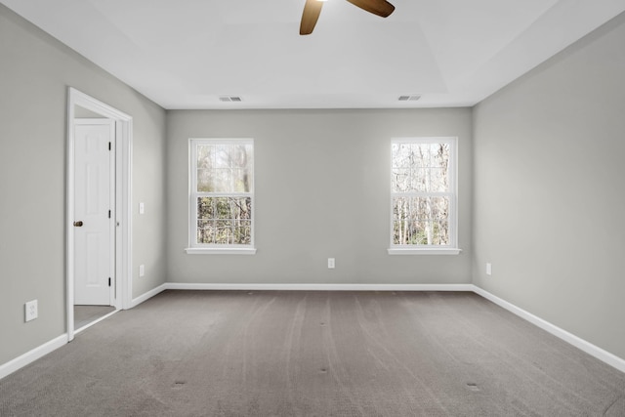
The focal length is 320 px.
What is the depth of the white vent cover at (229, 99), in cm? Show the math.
Opposite edges: (219, 99), (241, 99)
Physical size: about 27.7 cm
Size in pixels = 241 - 219 = 22 px
Distance = focal length * physical size / size in pixels = 320 * 27.7 / 22 = 402.9 cm
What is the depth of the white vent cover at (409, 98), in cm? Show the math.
Opposite edges: (398, 98), (420, 97)
Physical size: about 27.1 cm
Size in pixels = sqrt((420 - 398)^2 + (98 - 97)^2) = 22 px
Distance = focal length * physical size / size in pixels = 320 * 27.1 / 22 = 394.2 cm
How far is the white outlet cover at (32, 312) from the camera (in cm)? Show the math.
Opposite edges: (31, 300), (31, 320)
Physical size: about 14.8 cm
Size in pixels = 320 - 300 = 20 px
Distance = focal length * physical size / size in pixels = 320 * 14.8 / 20 = 236.8 cm
